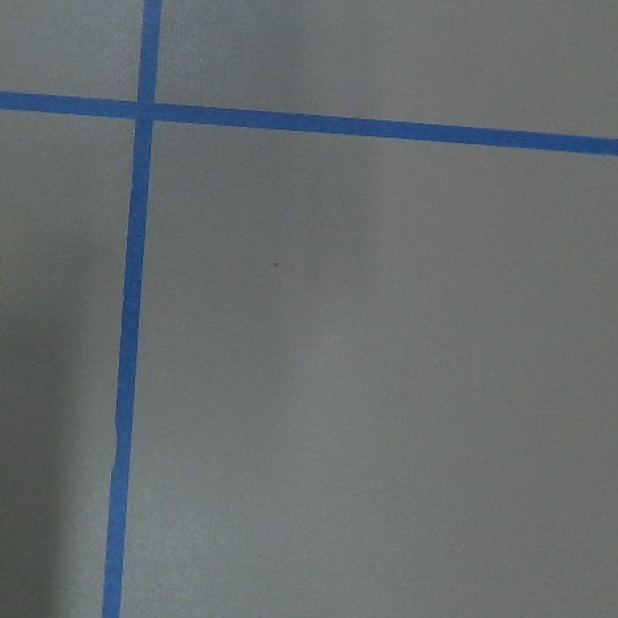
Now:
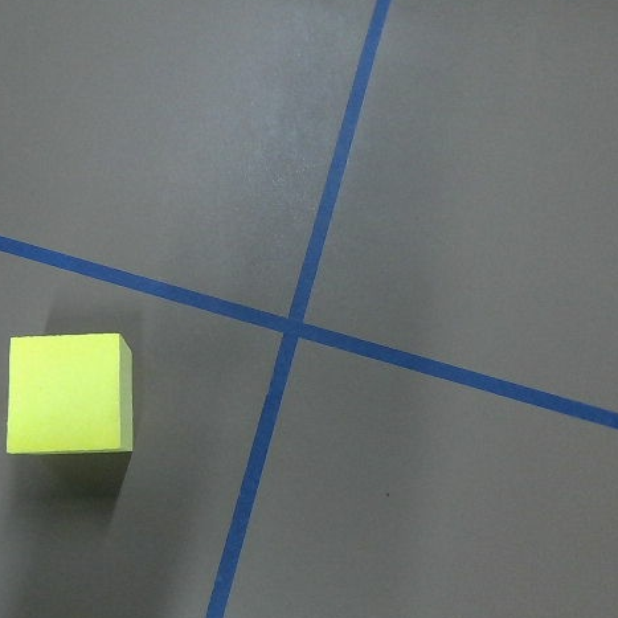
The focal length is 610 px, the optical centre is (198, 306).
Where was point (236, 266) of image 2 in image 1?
[66, 54]
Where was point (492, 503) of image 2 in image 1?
[382, 249]
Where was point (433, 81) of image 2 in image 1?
out of view
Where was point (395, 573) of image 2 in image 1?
[295, 339]
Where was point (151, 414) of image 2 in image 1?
[10, 239]
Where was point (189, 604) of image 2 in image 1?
[96, 417]
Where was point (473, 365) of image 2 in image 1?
[344, 111]
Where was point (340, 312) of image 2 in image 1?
[193, 83]
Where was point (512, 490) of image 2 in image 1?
[400, 231]
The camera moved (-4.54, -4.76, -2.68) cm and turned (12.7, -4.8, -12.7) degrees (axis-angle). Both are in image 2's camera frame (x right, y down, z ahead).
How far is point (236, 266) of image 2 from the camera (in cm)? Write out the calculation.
Same point in image 1: (66, 54)
Lens distortion: small
With the camera's turn undone = (66, 54) rotated by (-12.7, 4.8, 12.7) degrees = (165, 187)
Disparity in y = 187 - 266 = -79 px
Pixels from centre = 187 - 306 = -119 px
Depth = (focal length * move down - pixels from centre * move ahead) / disparity = (610 * (-4.76) - (-119) * (-2.68)) / (-79) = (-2903.6 - 318.92) / (-79) = -3222.52 / (-79) = 40.8 cm
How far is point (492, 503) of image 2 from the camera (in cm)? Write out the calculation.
Same point in image 1: (382, 249)
Lens distortion: small
With the camera's turn undone = (382, 249) rotated by (-12.7, 4.8, 12.7) degrees = (435, 434)
Disparity in y = 434 - 503 = -69 px
Pixels from centre = 434 - 306 = 128 px
Depth = (focal length * move down - pixels from centre * move ahead) / disparity = (610 * (-4.76) - 128 * (-2.68)) / (-69) = (-2903.6 - (-343.04)) / (-69) = -2560.56 / (-69) = 37.1 cm
